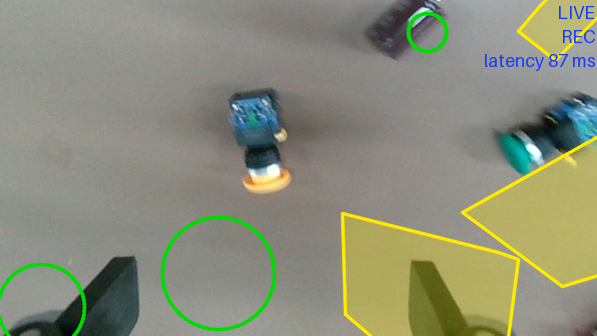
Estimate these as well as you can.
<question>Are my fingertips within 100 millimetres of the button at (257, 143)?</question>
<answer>no</answer>
